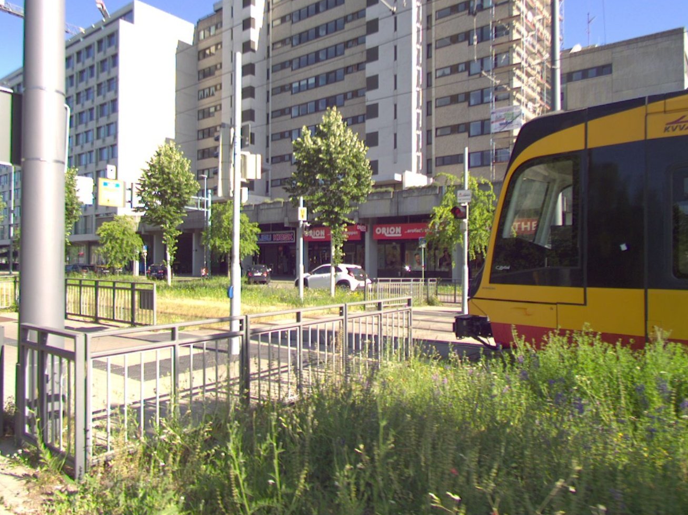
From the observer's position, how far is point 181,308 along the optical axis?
51.6 ft

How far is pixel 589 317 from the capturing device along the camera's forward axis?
6.31 meters

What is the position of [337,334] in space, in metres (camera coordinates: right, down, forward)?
(-0.17, 1.55, 10.97)

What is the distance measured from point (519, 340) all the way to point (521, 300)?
1.61 feet

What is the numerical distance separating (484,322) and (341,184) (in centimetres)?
1364

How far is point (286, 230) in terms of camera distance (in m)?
44.4

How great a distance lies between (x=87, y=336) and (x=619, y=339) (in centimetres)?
892

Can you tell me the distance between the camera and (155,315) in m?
9.93

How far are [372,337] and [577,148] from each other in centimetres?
547

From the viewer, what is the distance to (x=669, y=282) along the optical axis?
5.89 m

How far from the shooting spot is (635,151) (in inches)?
241

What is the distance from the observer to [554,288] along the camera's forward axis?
6.43m

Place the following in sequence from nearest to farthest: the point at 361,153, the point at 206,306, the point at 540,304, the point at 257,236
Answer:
the point at 540,304 < the point at 206,306 < the point at 361,153 < the point at 257,236

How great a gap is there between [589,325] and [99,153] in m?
70.3

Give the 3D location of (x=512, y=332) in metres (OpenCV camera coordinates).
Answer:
(2.10, 0.92, 6.87)

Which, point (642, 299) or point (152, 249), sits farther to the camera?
point (152, 249)

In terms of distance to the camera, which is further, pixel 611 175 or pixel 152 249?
pixel 152 249

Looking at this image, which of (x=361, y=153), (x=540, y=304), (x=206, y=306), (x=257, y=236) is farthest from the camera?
(x=257, y=236)

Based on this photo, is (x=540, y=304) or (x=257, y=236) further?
(x=257, y=236)

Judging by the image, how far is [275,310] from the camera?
16493 millimetres

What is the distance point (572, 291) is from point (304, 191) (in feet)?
43.7

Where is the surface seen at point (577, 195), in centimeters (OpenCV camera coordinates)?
(270, -71, 641)

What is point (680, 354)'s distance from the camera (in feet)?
17.6
